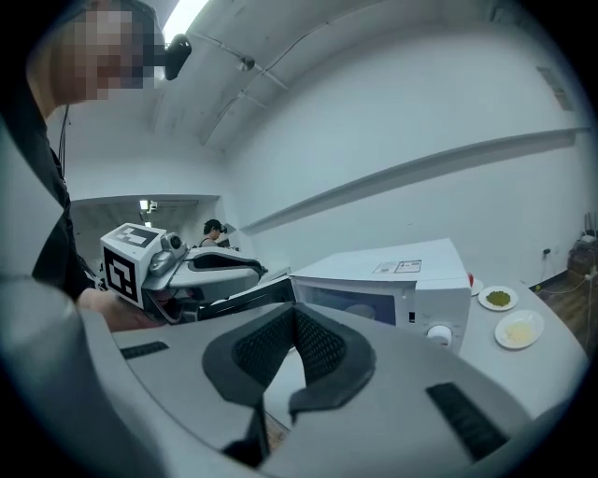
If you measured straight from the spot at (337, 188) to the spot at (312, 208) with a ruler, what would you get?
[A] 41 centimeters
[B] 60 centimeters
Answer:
A
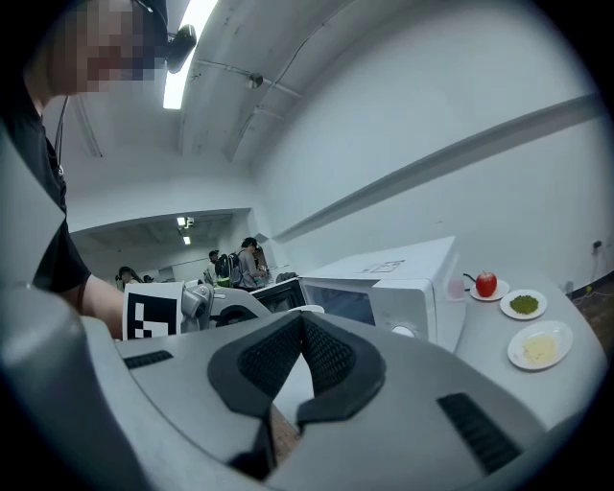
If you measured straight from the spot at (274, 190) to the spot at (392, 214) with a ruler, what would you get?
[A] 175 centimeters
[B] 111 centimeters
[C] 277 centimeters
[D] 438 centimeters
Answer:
A
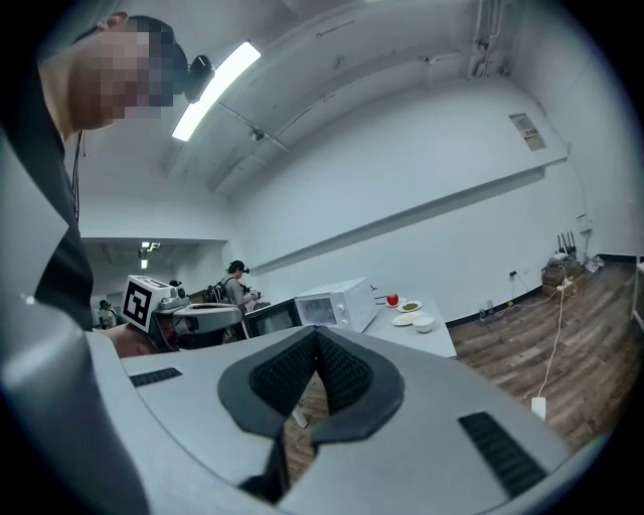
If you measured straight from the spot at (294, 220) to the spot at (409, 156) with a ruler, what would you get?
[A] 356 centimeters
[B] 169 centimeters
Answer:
B
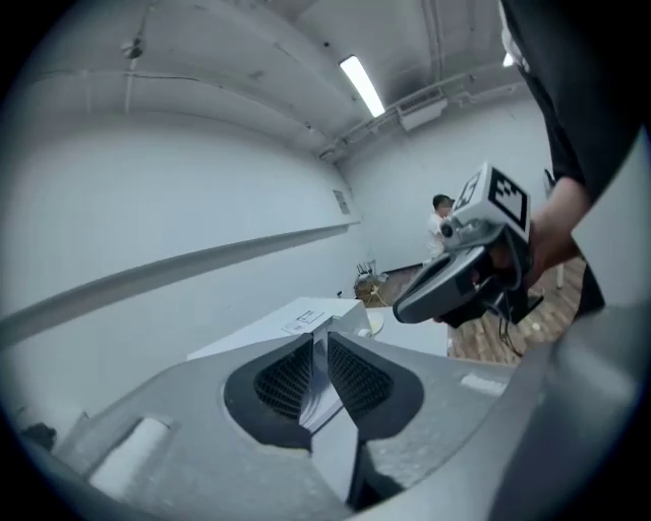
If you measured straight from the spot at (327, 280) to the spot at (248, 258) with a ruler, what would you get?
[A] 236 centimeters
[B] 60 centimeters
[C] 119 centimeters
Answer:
C
